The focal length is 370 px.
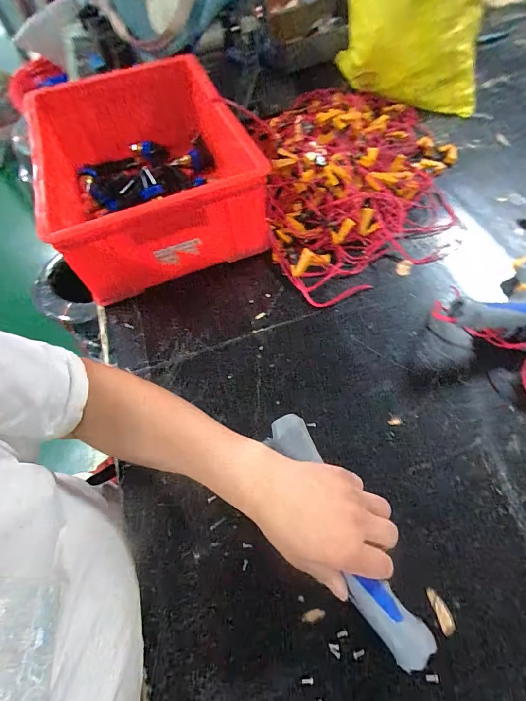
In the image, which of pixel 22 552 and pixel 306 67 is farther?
pixel 306 67

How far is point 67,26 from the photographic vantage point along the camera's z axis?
46.27 inches

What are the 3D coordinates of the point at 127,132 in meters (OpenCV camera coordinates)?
(-0.257, -0.413, 0.700)

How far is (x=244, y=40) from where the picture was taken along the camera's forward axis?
31.17 inches

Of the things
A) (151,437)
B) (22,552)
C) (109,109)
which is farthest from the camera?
(109,109)

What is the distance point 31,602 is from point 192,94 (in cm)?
70.4

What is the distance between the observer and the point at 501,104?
0.738 metres

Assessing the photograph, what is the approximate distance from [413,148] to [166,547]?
757 mm

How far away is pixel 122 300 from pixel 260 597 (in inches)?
17.14

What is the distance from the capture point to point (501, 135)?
68.9 cm

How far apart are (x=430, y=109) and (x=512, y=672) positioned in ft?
2.965

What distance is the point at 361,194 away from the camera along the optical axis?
58.0 cm

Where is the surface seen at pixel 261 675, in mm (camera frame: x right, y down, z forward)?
(-2, 293, 331)

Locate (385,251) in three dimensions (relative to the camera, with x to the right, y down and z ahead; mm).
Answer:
(192, -155, 576)

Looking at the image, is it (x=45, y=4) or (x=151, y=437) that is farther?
(x=45, y=4)

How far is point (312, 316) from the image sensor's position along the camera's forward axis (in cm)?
53.0

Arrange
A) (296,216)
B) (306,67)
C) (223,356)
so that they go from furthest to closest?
(306,67), (296,216), (223,356)

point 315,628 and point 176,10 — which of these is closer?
point 315,628

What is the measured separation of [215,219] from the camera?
49.8cm

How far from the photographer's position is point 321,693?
32.1 centimetres

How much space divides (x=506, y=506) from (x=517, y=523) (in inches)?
0.68

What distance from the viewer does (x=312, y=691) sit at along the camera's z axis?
322mm

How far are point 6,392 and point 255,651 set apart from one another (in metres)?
0.319
